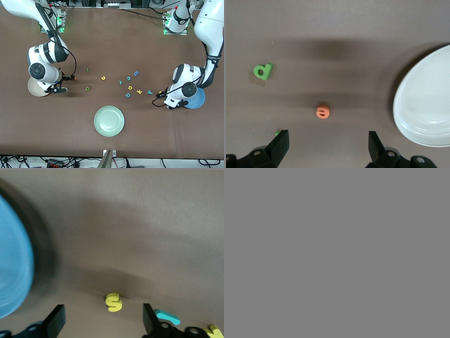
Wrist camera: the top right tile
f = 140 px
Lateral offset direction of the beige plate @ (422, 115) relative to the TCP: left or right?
right
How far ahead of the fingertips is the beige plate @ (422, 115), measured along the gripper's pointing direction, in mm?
about 94 mm
